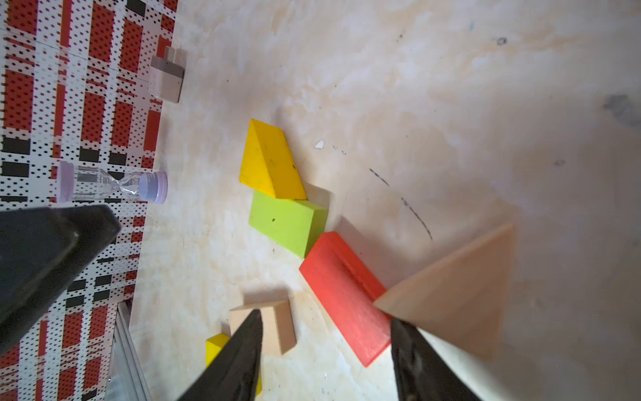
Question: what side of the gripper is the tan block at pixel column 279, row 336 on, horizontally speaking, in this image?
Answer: left

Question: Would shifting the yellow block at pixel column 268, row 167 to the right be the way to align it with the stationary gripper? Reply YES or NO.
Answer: YES

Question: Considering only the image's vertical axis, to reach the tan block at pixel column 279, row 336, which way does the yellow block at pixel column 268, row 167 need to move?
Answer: down

